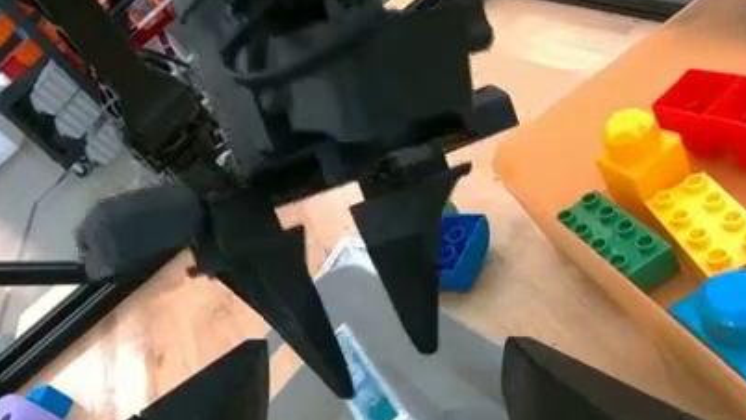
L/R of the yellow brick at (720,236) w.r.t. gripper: right
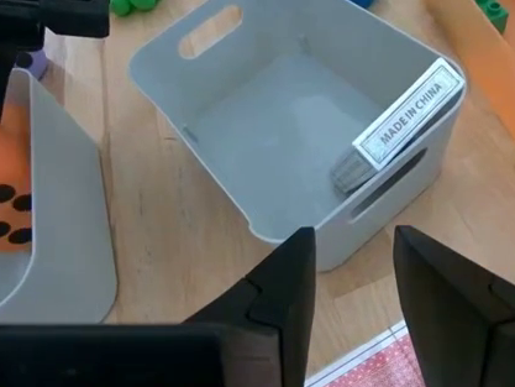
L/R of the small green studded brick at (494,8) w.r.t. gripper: right
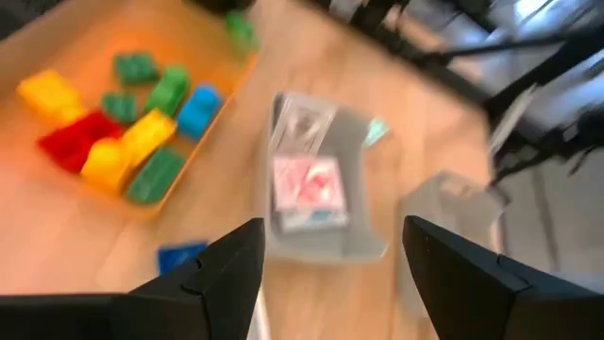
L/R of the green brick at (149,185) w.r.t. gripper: left
